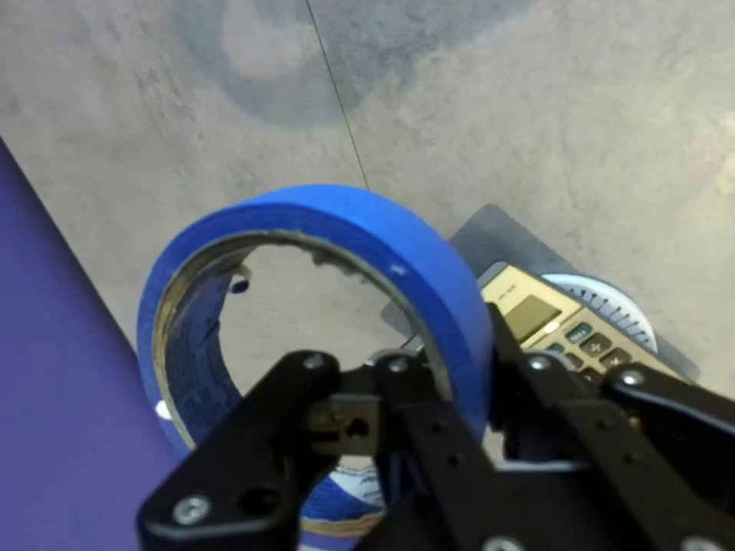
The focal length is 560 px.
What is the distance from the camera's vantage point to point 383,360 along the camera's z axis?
4.97 inches

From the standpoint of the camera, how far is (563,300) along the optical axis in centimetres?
27.0

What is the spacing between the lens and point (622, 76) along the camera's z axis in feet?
0.799

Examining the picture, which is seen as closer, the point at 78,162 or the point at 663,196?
the point at 663,196

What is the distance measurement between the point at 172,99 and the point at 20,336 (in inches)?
8.58

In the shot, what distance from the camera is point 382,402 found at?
11.3 cm

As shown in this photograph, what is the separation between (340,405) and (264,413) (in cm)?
1.5

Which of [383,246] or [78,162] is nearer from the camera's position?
[383,246]

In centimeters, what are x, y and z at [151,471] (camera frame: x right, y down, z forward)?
(-18.9, 17.1, 49.0)

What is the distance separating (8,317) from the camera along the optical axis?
1.286ft

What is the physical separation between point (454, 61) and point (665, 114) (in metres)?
0.095

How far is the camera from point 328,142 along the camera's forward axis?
29.7 centimetres

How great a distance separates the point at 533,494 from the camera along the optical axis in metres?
0.087

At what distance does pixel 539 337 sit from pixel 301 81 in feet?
0.573

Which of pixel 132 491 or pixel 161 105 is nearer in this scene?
pixel 161 105

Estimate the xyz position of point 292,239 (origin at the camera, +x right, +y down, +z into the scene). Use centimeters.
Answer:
(-1.7, -0.8, 12.3)

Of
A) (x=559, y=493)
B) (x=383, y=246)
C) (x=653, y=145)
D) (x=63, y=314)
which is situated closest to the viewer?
(x=559, y=493)

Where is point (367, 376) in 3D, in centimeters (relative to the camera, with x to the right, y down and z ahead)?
(0.0, 2.2, 12.0)

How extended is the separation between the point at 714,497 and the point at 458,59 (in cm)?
20.9

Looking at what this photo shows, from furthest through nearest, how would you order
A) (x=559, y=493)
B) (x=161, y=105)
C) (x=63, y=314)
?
(x=63, y=314), (x=161, y=105), (x=559, y=493)

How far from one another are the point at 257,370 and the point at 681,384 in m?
0.331

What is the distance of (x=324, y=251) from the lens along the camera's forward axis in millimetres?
122

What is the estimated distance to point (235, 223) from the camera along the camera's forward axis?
0.128m
